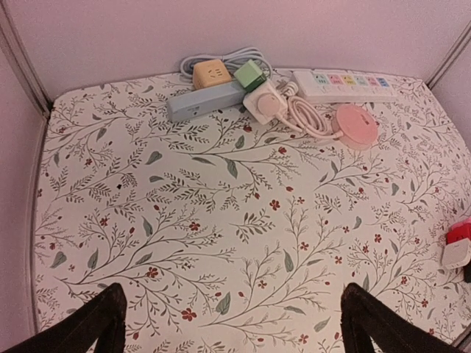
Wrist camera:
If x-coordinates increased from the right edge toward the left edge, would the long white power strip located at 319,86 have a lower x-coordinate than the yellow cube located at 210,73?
yes

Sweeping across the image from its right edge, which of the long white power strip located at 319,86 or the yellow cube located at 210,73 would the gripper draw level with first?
the long white power strip

